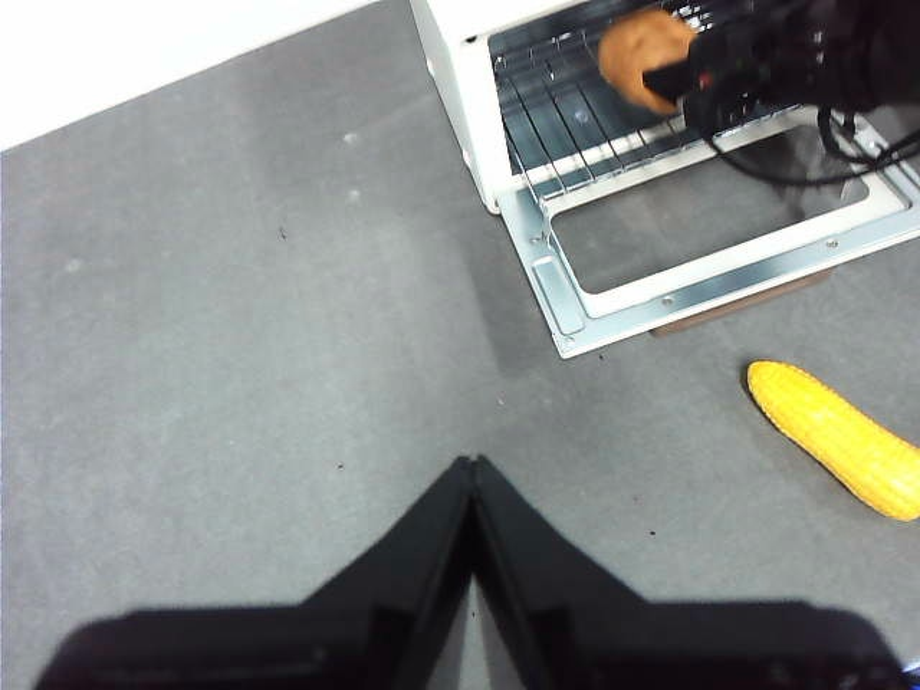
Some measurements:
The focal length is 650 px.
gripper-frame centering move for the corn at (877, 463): 0.244 meters right, then 0.134 meters down
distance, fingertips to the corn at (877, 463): 0.368 meters
